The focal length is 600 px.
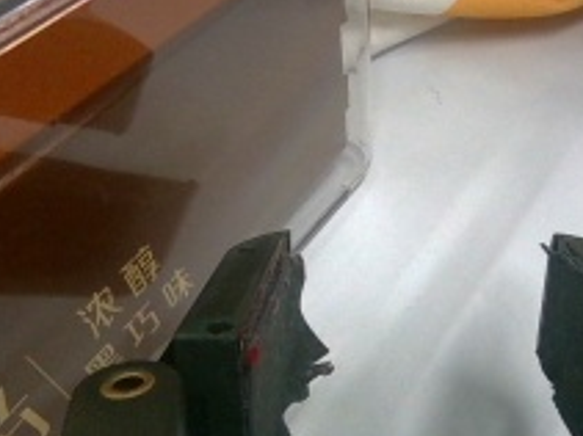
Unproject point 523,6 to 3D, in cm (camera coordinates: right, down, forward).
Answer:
(6.5, -5.9, 16.6)

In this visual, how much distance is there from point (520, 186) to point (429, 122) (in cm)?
3.2

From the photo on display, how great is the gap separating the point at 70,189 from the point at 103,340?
0.028m

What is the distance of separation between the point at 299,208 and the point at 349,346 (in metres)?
0.034

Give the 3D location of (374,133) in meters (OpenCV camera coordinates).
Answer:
(0.023, -0.022, 0.162)

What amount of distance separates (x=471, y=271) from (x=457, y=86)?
6.4 cm

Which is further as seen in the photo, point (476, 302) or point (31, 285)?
point (476, 302)

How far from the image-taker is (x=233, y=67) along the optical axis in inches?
3.99

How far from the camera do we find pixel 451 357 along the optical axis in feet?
0.389

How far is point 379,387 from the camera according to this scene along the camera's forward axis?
0.116 m

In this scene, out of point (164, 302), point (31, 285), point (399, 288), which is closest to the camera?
point (31, 285)

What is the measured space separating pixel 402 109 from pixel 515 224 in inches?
1.91

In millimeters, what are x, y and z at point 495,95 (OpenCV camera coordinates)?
(58, -35, 166)

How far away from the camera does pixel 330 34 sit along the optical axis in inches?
4.75

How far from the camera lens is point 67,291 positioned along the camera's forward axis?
8.9cm

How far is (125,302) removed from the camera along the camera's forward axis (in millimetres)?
100

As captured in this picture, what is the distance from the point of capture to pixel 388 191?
148 millimetres

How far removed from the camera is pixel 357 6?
124mm

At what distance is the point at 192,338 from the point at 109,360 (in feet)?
0.125

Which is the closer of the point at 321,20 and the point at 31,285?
the point at 31,285

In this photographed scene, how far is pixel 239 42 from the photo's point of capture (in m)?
0.100

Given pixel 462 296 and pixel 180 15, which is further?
pixel 462 296

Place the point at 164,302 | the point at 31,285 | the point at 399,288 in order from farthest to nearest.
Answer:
the point at 399,288, the point at 164,302, the point at 31,285
